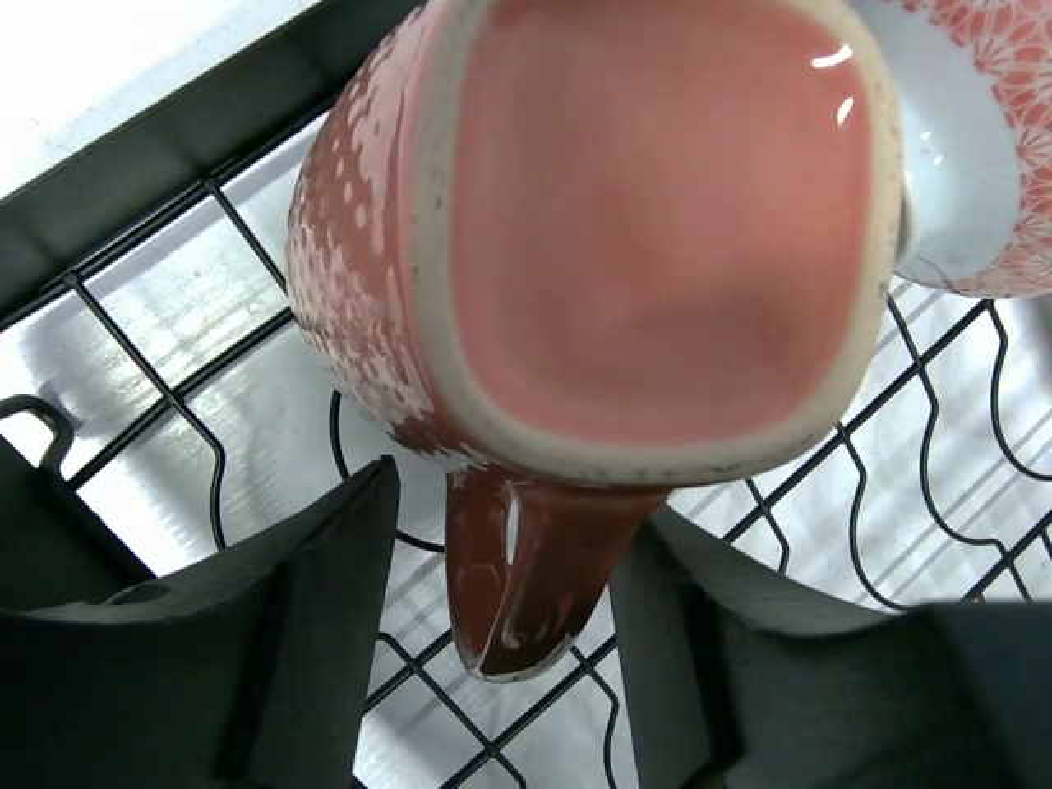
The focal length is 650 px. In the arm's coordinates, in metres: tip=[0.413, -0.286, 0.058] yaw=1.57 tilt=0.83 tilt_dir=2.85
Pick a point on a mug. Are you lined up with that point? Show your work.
Mug: at (594, 229)
Where the gripper would land, going straight down: (498, 475)
Offset right in the picture ≈ -0.016 m, after correcting for the viewing angle (in raw pixels, the point is right of the landing spot)
Offset up in the picture ≈ 0.041 m
Picture right, in the arm's axes = (cos(yaw), sin(yaw)) = (cos(1.57), sin(1.57)) = (0.001, 1.000)
Picture up, in the arm's axes = (-sin(yaw), cos(yaw)) = (-1.000, 0.001)
Move = offset right × picture right + offset up × picture up = -0.016 × (0.001, 1.000) + 0.041 × (-1.000, 0.001) = (-0.041, -0.016) m
Goal = tip + move = (0.413, -0.286) + (-0.041, -0.016) = (0.372, -0.302) m
Distance to move = √((-0.041)² + (-0.016)²) = 0.044 m
Lined up (within 0.02 m)? 0.044 ≥ 0.02, so no
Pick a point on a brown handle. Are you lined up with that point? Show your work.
Brown handle: at (520, 607)
Where the gripper would land, going straight down: (498, 475)
Offset right in the picture ≈ -0.012 m, after correcting for the viewing angle (in raw pixels, the point is right of the landing spot)
Offset up in the picture ≈ -0.006 m
Picture right, in the arm's axes = (cos(yaw), sin(yaw)) = (cos(1.57), sin(1.57)) = (0.001, 1.000)
Picture up, in the arm's axes = (-sin(yaw), cos(yaw)) = (-1.000, 0.001)
Move = offset right × picture right + offset up × picture up = -0.012 × (0.001, 1.000) + (-0.006) × (-1.000, 0.001) = (0.006, -0.012) m
Goal = tip + move = (0.413, -0.286) + (0.006, -0.012) = (0.419, -0.298) m
Distance to move = √(0.006² + (-0.012)²) = 0.013 m
Lined up (within 0.02 m)? 0.013 < 0.02, so yes
